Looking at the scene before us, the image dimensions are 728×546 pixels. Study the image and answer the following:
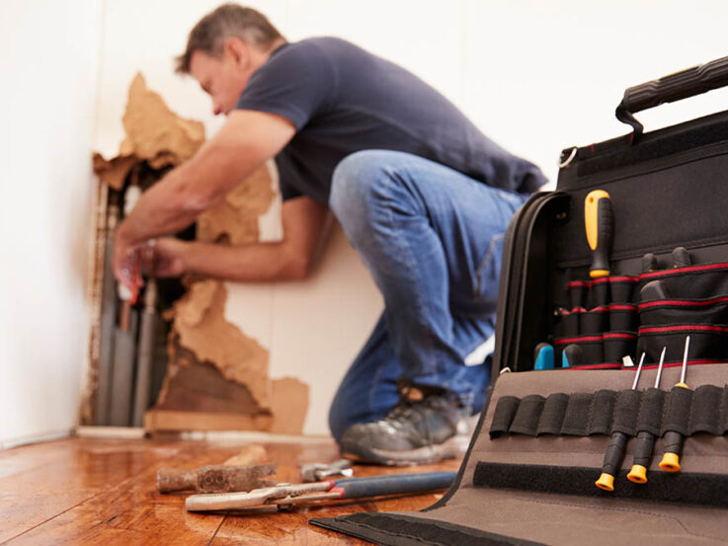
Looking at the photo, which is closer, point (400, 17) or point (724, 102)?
point (724, 102)

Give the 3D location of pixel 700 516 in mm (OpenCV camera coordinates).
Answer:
(340, 246, 734)

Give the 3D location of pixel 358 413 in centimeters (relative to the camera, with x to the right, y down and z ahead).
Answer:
(-2, 40, 208)

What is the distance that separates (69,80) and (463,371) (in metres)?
1.46

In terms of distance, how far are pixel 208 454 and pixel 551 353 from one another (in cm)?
102

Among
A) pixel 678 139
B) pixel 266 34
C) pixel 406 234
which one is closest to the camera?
pixel 678 139

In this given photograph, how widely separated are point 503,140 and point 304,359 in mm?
958

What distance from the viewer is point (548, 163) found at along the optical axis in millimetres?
2289

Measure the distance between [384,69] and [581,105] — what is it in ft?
2.00

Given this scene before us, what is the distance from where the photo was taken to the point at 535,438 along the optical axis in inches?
37.1

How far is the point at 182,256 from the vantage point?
240cm

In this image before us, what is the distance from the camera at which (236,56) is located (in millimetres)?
2282

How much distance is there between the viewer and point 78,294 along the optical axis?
2.38 m

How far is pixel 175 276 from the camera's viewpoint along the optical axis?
2467 millimetres

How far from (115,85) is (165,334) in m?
0.86

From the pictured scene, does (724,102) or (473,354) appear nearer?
(724,102)

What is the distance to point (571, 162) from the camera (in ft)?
3.98

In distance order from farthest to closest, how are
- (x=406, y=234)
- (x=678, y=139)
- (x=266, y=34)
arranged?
(x=266, y=34) > (x=406, y=234) > (x=678, y=139)

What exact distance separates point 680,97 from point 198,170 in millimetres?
1382

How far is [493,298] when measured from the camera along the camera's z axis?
2.04 meters

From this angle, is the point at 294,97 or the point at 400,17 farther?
the point at 400,17

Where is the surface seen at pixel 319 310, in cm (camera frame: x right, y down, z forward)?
(-15, 12, 243)

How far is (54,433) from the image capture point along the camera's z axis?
2.24 metres
